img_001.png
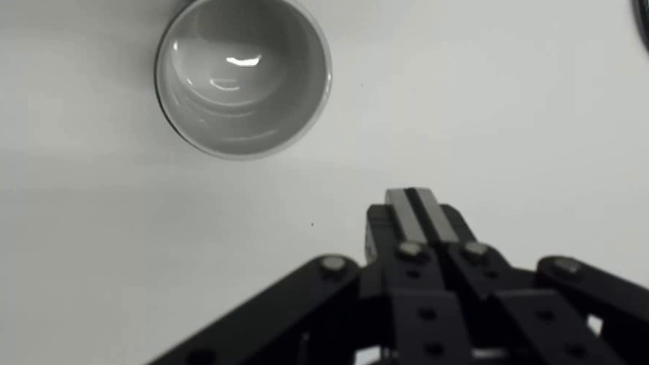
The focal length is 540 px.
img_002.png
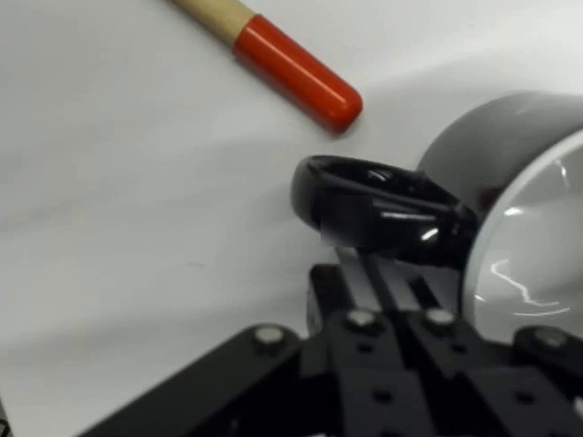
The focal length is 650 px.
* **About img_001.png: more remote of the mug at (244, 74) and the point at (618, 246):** the point at (618, 246)
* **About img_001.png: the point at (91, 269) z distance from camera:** 36.7 centimetres
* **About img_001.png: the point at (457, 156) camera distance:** 39.9 centimetres
